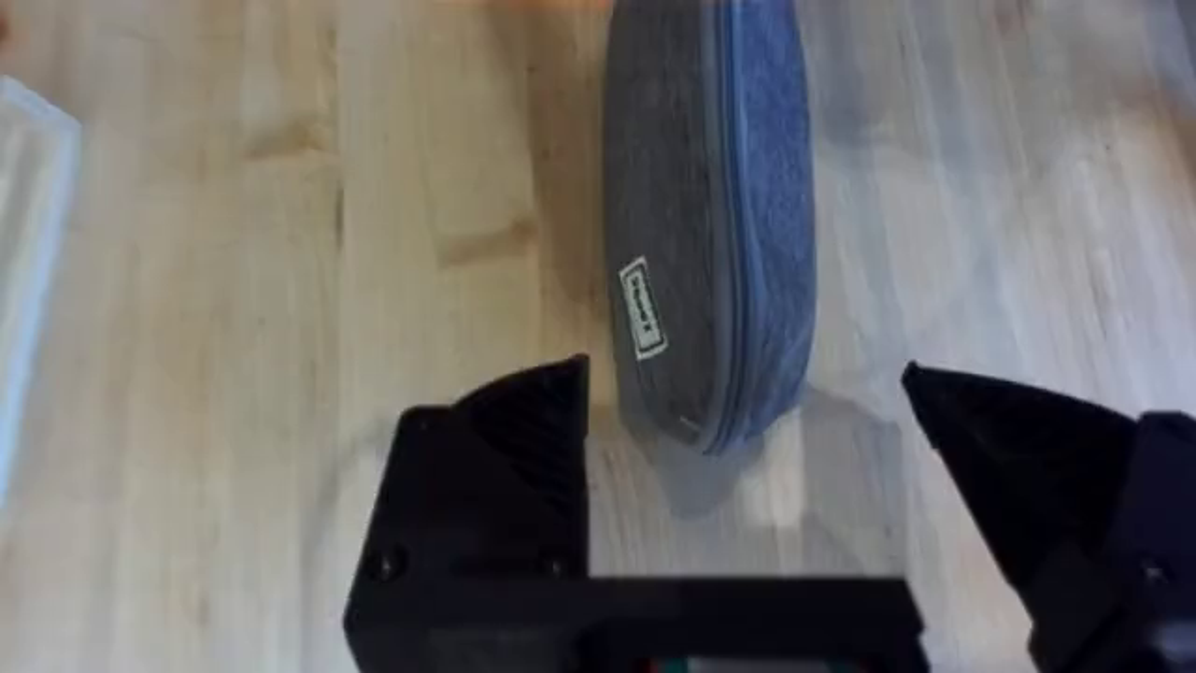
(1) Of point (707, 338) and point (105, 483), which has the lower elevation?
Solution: Point (105, 483)
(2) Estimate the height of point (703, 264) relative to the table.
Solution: 9cm
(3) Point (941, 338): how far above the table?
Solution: 0cm
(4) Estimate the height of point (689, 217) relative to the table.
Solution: 8cm
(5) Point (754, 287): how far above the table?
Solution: 9cm
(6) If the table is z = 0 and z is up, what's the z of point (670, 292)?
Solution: 7cm
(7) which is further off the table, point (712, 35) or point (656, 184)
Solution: Point (712, 35)
